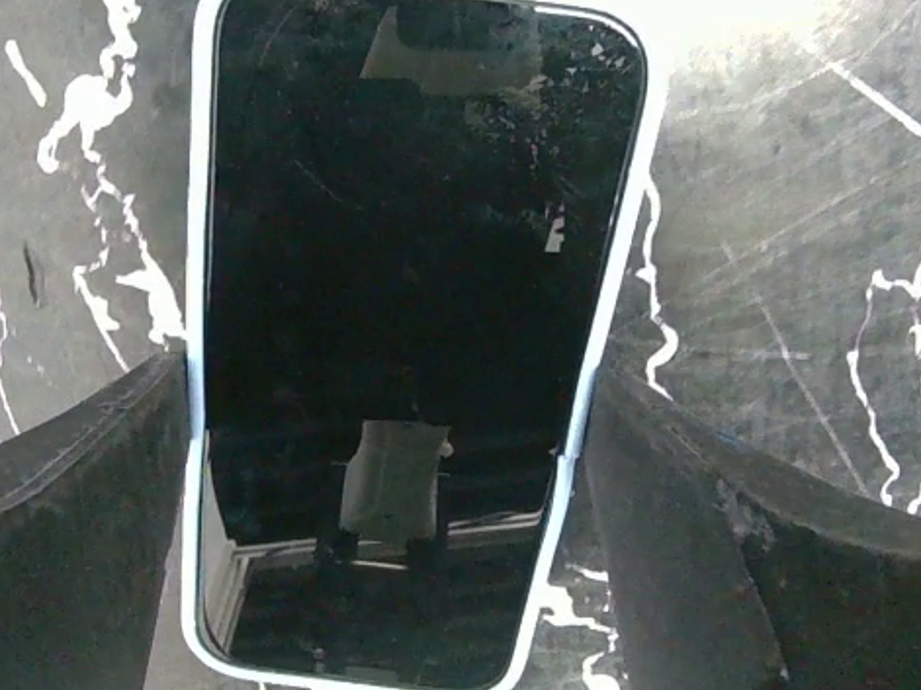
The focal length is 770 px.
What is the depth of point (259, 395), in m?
0.14
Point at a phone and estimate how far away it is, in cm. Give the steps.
Pixel: (423, 137)
Edges: (188, 302), (599, 354)
Size in pixels = sqrt((599 - 188)^2 + (354 - 302)^2) = 414 px
Physical size ≈ 7.5 cm
Depth = focal length * physical size / size in pixels = 770 * 7.5 / 414 = 13.9 cm
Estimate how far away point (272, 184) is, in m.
0.13
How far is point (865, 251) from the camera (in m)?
0.14
